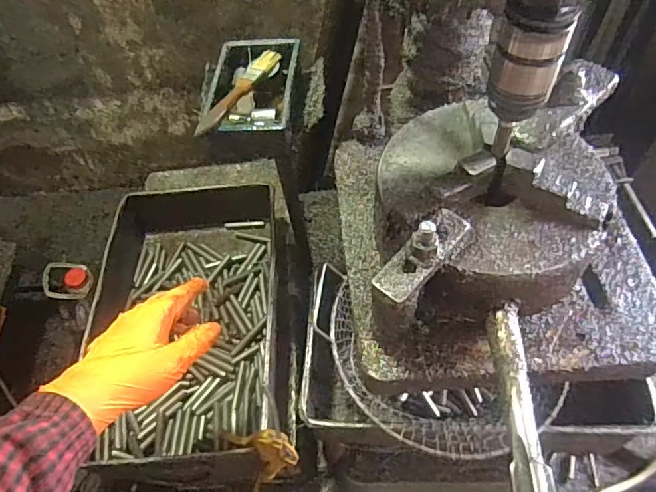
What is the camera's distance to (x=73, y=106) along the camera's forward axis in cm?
153.4

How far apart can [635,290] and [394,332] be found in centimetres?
22.7

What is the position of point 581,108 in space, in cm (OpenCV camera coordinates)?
(22.9, -12.6, 47.7)

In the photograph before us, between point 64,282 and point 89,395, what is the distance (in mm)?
905

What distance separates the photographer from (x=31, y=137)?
64.47 inches

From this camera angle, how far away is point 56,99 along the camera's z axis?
59.89 inches

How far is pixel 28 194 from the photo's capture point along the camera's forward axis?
182.4 centimetres

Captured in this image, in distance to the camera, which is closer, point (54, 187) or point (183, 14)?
point (183, 14)

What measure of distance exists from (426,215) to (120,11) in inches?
46.44

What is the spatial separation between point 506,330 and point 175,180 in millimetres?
848

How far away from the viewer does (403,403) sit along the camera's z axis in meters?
0.78

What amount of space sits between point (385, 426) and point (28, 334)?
1510 mm

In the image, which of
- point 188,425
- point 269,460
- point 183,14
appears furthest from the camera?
point 183,14

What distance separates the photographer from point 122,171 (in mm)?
1821

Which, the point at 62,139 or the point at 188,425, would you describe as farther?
the point at 62,139

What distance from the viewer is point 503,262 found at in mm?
410

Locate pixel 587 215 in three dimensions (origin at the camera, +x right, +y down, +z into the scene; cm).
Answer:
(20.3, -2.5, 42.0)

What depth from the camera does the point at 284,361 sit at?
0.82 m

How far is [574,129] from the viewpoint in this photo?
0.48 metres

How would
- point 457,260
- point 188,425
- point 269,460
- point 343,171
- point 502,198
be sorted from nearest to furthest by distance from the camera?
point 457,260 < point 502,198 < point 343,171 < point 269,460 < point 188,425

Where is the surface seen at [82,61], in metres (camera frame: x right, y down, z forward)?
(-0.694, -0.521, 1.390)

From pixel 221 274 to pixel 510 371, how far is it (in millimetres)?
616
